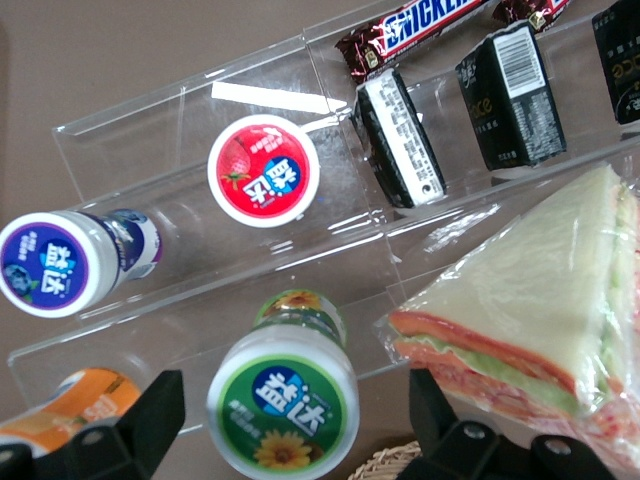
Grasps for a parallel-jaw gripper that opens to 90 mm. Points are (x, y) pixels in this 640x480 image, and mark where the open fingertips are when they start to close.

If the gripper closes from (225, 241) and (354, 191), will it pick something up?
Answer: Yes

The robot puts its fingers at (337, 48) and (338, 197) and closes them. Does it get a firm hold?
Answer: No

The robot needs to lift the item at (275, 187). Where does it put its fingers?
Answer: [[248, 239], [300, 111]]

